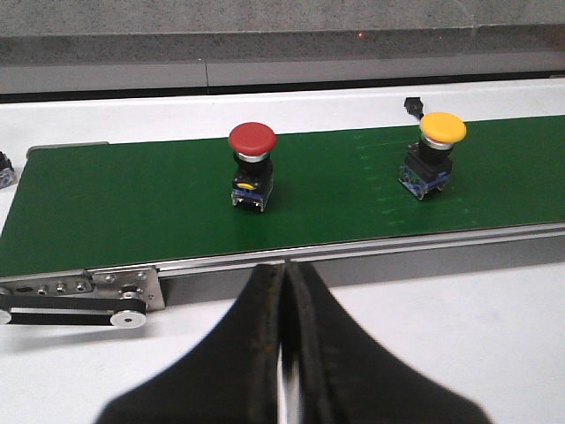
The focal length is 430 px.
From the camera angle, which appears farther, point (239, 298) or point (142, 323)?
point (142, 323)

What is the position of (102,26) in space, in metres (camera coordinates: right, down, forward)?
(-0.227, -0.209, 0.549)

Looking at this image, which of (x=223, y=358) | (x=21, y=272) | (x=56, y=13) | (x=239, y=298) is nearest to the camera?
(x=223, y=358)

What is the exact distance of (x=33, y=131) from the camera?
0.555 meters

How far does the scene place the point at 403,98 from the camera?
641mm

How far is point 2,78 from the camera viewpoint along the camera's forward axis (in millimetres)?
570

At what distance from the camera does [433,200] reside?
405 mm

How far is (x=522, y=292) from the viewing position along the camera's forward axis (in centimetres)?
42.0

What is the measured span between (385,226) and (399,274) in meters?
0.075

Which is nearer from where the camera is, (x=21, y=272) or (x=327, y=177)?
(x=21, y=272)

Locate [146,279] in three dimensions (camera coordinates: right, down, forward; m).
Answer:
(-0.113, 0.072, 0.357)

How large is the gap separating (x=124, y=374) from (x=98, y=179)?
0.175m

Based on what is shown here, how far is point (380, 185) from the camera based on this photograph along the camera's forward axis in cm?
41.7

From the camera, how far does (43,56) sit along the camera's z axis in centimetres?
55.1

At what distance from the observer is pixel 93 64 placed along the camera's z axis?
569 mm

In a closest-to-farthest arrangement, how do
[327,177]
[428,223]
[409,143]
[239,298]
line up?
[239,298]
[428,223]
[327,177]
[409,143]

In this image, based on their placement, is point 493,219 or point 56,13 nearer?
point 493,219

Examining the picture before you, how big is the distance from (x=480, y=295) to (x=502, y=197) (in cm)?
9.6

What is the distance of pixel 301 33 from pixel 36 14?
1.123ft

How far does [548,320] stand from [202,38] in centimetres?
49.4

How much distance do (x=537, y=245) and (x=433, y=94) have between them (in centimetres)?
28.3

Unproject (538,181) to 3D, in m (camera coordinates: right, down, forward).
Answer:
(0.249, -0.011, 0.426)

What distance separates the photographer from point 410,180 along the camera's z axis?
404mm
